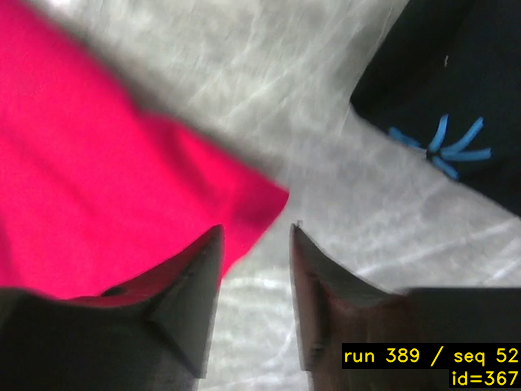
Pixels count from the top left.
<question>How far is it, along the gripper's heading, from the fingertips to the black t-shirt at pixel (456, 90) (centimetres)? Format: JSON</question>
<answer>{"result_cm": 2.6}</answer>
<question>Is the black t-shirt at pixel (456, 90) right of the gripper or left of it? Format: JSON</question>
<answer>{"result": "right"}</answer>
